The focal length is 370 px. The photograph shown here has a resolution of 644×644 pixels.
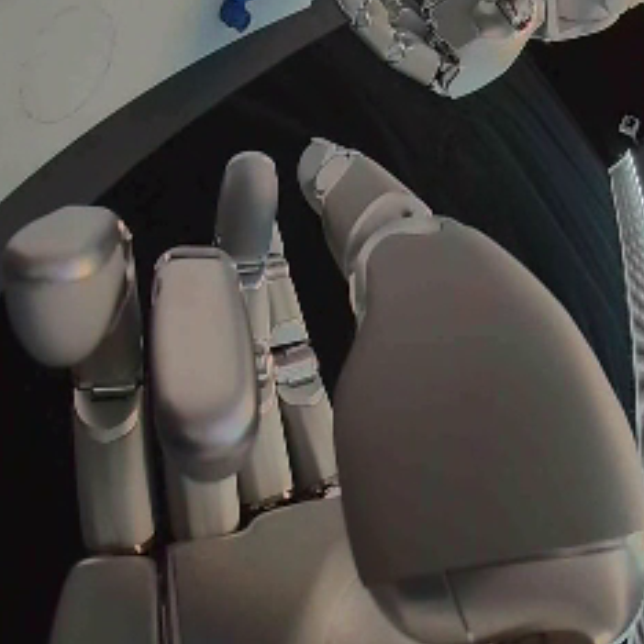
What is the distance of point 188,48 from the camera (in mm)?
229

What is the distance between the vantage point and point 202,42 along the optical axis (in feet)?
0.776

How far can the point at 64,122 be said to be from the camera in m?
0.175

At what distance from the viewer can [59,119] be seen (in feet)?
0.558

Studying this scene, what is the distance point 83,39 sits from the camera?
15.2cm
